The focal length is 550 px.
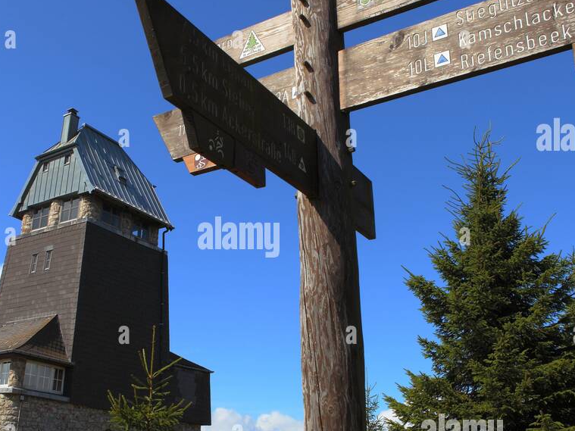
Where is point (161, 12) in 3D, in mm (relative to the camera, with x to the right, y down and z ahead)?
(-505, -800, 2228)

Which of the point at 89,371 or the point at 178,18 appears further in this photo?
the point at 89,371

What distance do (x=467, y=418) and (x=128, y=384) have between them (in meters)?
19.1

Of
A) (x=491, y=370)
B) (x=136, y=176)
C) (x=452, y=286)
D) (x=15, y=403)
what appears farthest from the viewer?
(x=136, y=176)

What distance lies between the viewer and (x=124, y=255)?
26.3 metres

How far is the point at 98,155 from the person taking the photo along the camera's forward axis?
28110 mm

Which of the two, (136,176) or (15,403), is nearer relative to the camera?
(15,403)

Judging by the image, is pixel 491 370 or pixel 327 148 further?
pixel 491 370

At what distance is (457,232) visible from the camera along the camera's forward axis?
11919 millimetres

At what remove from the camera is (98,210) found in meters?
25.5

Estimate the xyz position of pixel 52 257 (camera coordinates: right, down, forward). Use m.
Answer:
(-11.11, 1.94, 24.91)

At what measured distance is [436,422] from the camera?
9882mm

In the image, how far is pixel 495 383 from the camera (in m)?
9.59

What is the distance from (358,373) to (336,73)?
1755 mm

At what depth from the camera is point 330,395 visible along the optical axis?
2.63m

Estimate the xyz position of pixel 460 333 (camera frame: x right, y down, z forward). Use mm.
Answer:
(3351, 2318, 10805)

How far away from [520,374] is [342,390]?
8153mm

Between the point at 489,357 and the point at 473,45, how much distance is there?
25.9ft

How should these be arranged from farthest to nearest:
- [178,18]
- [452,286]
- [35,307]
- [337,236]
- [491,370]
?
[35,307] > [452,286] > [491,370] > [337,236] > [178,18]

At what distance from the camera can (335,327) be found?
274 centimetres

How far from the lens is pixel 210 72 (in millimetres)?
2481

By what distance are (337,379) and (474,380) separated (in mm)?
8553

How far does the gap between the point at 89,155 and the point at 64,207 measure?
3166 mm
